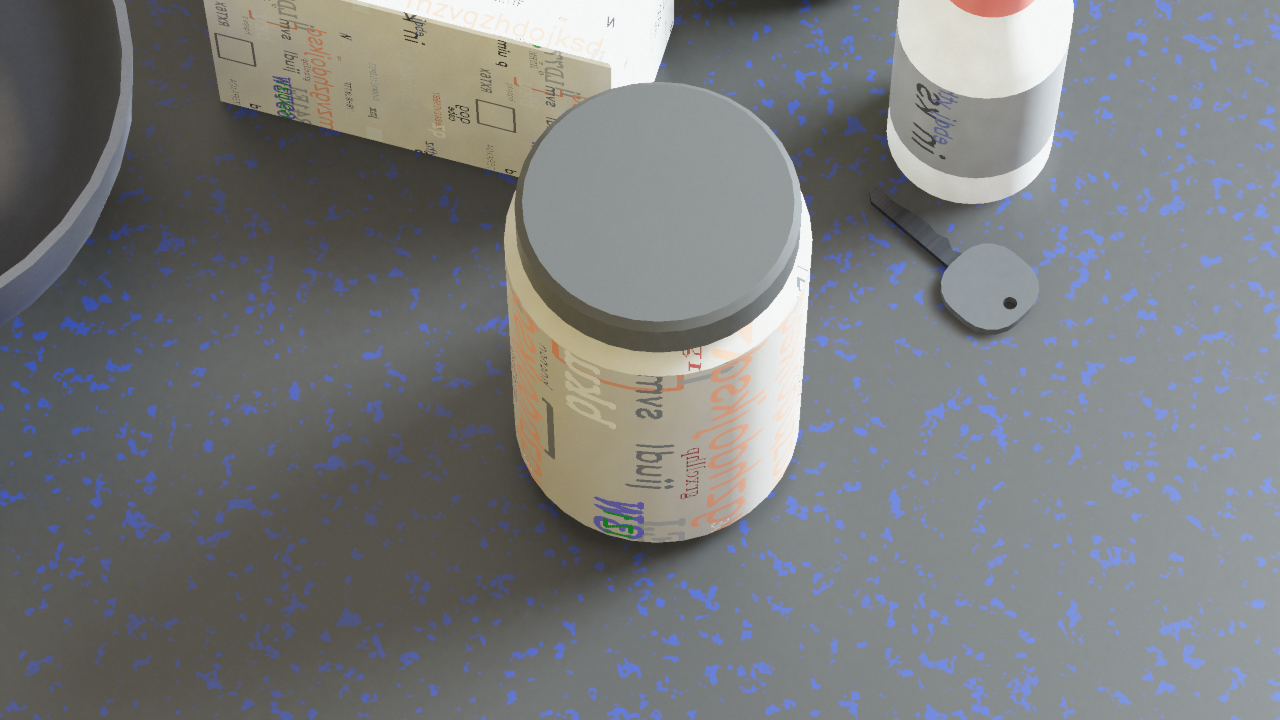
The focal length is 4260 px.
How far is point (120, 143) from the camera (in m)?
1.156
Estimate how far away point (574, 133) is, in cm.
109.4
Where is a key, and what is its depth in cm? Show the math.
Location: (971, 273)
Edges: (869, 189), (1024, 317)
Apparent size = sqrt((1024 - 869)**2 + (317 - 189)**2) = 201 px
True size ~ 6.0 cm
Distance = focal length * true size / apparent size = 4260 * 6.0 / 201 = 127.2 cm
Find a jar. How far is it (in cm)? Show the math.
Location: (657, 310)
Edges: (508, 312), (806, 312)
Apparent size = 806 - 508 = 298 px
True size ~ 7.7 cm
Distance = focal length * true size / apparent size = 4260 * 7.7 / 298 = 110.1 cm
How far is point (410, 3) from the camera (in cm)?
117.2
